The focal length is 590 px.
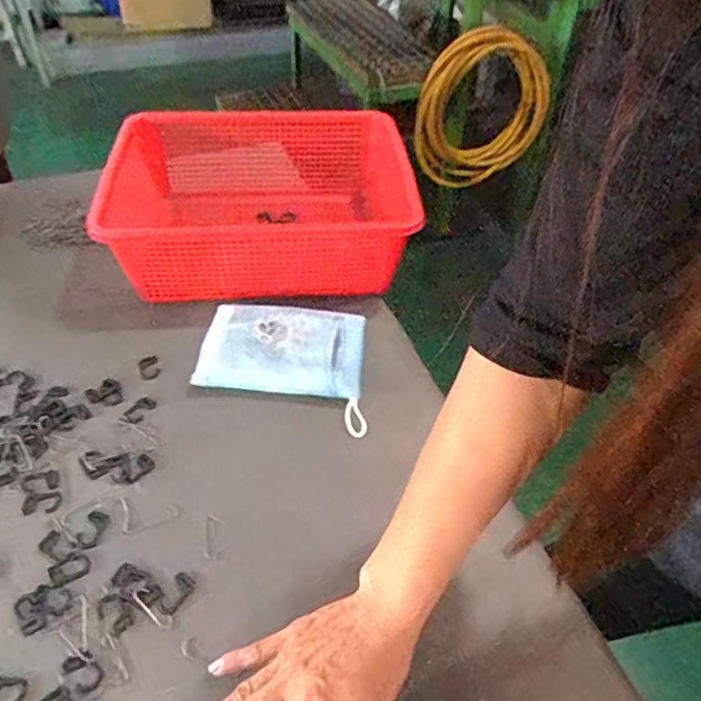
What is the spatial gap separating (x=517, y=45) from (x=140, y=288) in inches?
51.02

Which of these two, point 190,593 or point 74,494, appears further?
point 74,494

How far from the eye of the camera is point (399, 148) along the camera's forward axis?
2.440 ft

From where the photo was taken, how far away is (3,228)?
75.8 centimetres

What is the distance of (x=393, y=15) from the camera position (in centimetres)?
251.2

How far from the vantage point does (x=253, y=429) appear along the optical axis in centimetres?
56.6

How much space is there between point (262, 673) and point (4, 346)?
432mm

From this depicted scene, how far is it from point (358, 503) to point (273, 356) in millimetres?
176

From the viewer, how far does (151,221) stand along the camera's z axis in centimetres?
81.1

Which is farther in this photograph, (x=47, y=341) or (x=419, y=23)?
(x=419, y=23)

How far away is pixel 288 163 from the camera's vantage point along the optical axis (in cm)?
82.3

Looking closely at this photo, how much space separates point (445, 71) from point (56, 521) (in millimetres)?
1453

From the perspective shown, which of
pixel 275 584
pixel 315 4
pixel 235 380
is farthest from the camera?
pixel 315 4

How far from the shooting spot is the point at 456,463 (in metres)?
0.35

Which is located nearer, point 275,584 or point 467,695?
point 467,695

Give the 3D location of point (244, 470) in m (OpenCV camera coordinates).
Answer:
(-0.096, 0.108, 0.534)

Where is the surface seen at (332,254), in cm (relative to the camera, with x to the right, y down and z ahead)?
(-1.9, -10.5, 64.8)

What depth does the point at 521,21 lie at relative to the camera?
63.08 inches

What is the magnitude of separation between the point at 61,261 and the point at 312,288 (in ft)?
1.07

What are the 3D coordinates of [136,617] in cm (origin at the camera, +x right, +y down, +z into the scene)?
(-16.0, 19.9, 44.2)

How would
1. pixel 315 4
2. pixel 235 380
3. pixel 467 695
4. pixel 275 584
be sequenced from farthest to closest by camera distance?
pixel 315 4
pixel 235 380
pixel 275 584
pixel 467 695

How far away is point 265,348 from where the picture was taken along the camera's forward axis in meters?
0.60

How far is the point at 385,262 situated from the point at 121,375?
30.9cm
